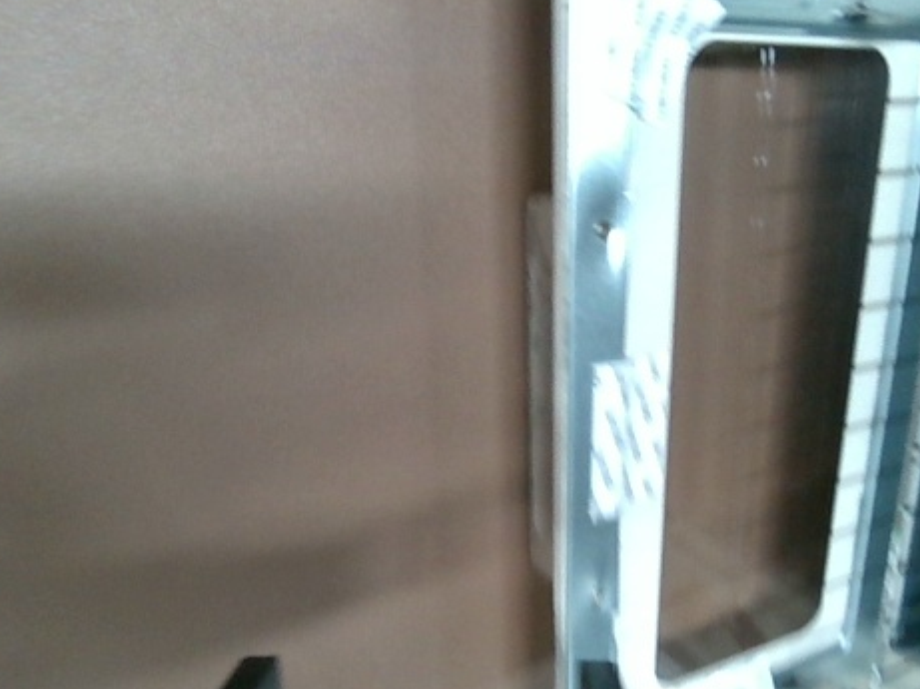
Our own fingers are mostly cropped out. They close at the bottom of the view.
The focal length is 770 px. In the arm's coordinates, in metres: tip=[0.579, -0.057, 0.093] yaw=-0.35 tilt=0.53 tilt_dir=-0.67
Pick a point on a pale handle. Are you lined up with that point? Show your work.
Pale handle: at (535, 396)
Where the gripper would land: (305, 514)
Error right in the image ≈ 0.083 m
Error up in the image ≈ 0.025 m
Image right, in the arm's axes = (cos(yaw), sin(yaw)) = (cos(-0.35), sin(-0.35)) = (0.939, -0.343)
Image up, in the arm's axes = (-sin(yaw), cos(yaw)) = (0.343, 0.939)
Move = error right * image right + error up * image up = 0.083 * (0.939, -0.343) + 0.025 * (0.343, 0.939) = (0.087, -0.005) m
New position = tip + move = (0.579, -0.057) + (0.087, -0.005) = (0.666, -0.062) m
Distance to move = sqrt(0.087^2 + (-0.005)^2) = 0.087 m
Lined up (within 0.02 m)? 0.087 >= 0.02, so no
